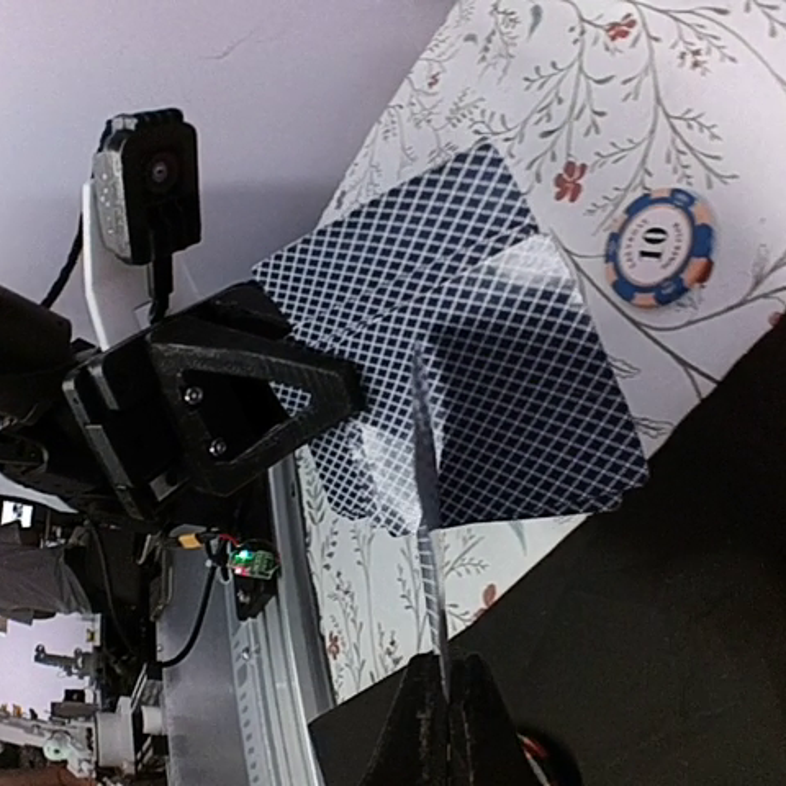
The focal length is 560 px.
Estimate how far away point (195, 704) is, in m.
0.483
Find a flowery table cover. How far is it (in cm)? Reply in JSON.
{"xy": [772, 107], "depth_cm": 13.2}
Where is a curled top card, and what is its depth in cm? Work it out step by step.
Position in the image: (441, 279)
Edge pixels: (374, 202), (505, 520)
Size in pixels = √((505 - 374)² + (520 - 202)²) = 344 px
True size ≈ 8.4 cm
Depth = focal length · true size / size in pixels = 560 · 8.4 / 344 = 13.7 cm
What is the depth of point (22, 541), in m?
1.998
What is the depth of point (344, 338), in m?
0.157
